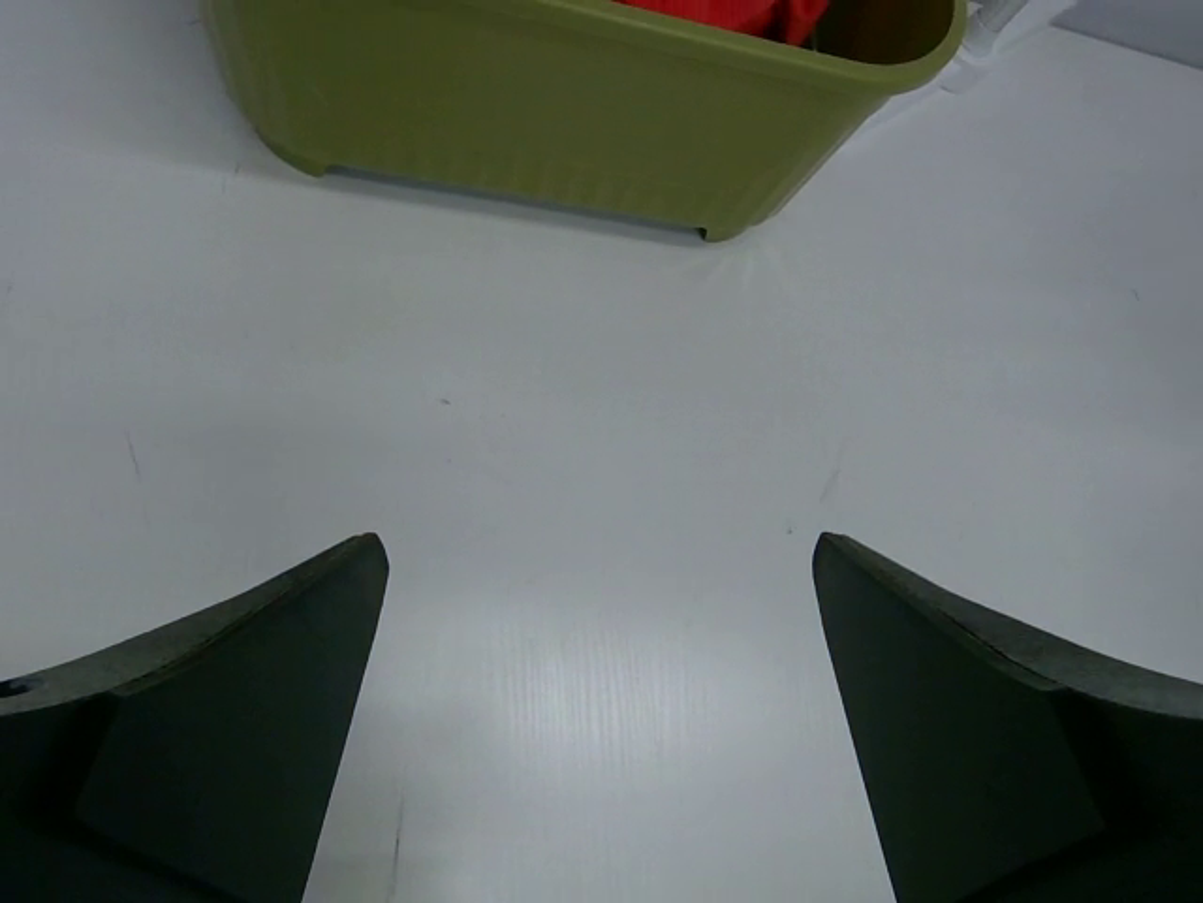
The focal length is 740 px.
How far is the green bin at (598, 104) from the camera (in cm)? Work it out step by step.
True span ≈ 31.6 cm
Edges: (250, 120), (863, 120)
Apparent span = 863 − 250 = 613 px
Depth = focal length × true span ÷ apparent span = 740 × 31.6 ÷ 613 = 38.1 cm
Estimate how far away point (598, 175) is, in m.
0.411
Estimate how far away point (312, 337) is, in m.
0.395
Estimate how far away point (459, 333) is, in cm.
41.9
